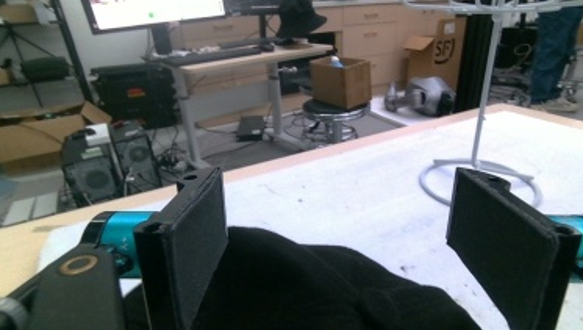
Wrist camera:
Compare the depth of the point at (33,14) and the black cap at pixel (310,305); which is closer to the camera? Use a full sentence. Between the point at (33,14) and the black cap at pixel (310,305), the one that comes first in depth is the black cap at pixel (310,305).
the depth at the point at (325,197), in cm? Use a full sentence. From the lens, the point at (325,197) is about 41.3 cm away.
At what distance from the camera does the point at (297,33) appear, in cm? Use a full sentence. From the lens, the point at (297,33) is about 167.3 cm away.
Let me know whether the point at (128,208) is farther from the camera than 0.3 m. yes
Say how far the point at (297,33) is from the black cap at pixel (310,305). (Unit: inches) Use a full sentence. Measured in 3D, the distance from the point at (297,33) to the black cap at pixel (310,305) is 66.2 in.
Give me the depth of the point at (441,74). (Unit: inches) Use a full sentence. The point at (441,74) appears at a camera distance of 116.2 in.
